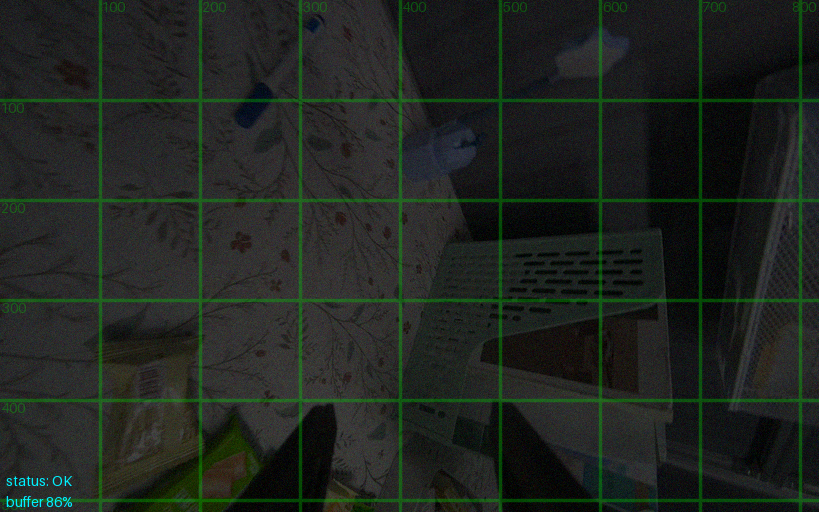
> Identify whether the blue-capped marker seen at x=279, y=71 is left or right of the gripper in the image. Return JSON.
{"result": "left"}
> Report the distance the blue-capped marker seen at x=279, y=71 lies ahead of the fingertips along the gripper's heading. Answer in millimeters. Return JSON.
{"result_mm": 232}
